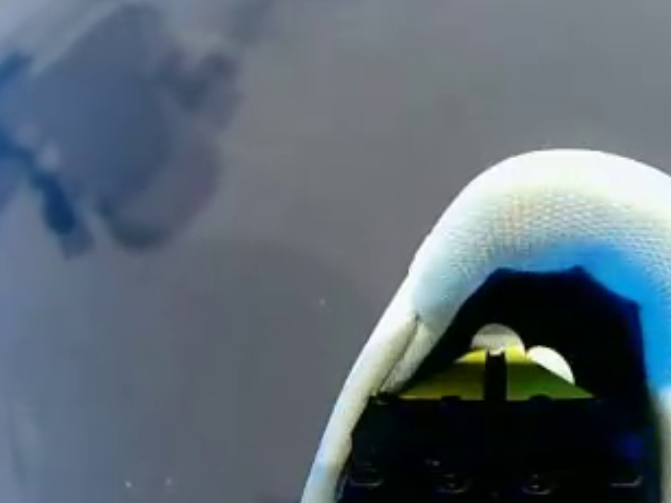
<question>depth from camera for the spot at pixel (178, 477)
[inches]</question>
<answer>Around 6.4 inches.</answer>
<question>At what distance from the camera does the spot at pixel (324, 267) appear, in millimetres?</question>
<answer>It's about 183 millimetres away.</answer>
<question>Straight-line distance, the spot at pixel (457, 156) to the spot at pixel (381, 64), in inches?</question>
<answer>Somewhere around 2.7 inches.</answer>
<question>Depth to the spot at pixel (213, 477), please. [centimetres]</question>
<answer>Somewhere near 16.1 centimetres.</answer>
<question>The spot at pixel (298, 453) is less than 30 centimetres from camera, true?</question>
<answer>Yep.</answer>
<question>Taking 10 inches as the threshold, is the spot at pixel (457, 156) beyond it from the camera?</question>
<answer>Nope.</answer>
